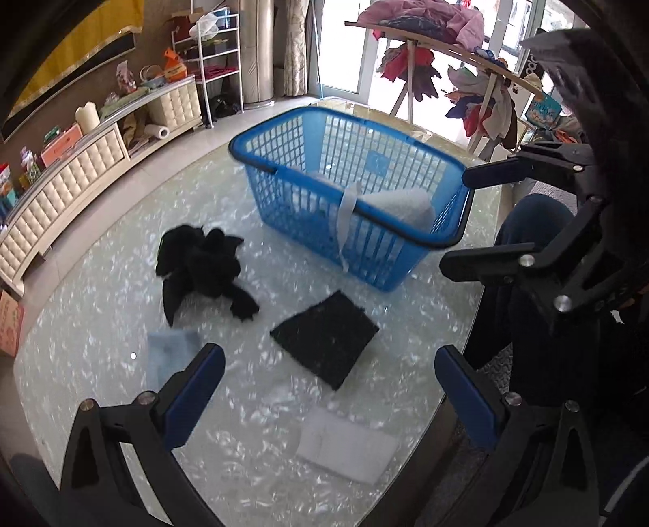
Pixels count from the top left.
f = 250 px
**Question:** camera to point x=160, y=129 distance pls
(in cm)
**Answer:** ~108.8 cm.

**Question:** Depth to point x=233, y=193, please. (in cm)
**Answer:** ~38.1 cm.

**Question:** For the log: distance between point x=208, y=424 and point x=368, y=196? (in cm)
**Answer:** ~30.7 cm.

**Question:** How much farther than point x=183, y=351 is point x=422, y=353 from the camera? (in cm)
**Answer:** ~4.0 cm.

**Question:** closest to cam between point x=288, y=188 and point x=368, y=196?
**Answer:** Point x=288, y=188.

